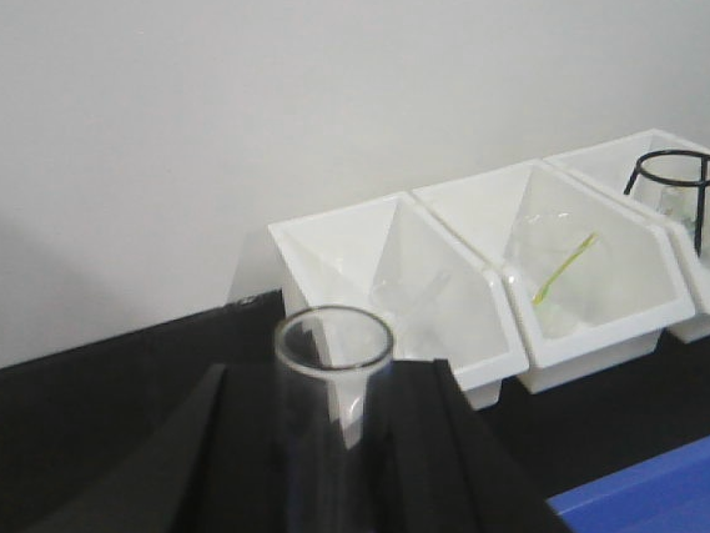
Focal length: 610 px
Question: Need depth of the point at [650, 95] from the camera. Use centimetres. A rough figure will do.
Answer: approximately 78 cm

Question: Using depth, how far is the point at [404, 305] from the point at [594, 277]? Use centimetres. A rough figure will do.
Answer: approximately 18 cm

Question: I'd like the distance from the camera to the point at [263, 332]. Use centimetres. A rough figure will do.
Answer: approximately 65 cm

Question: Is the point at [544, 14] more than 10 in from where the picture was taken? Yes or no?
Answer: yes

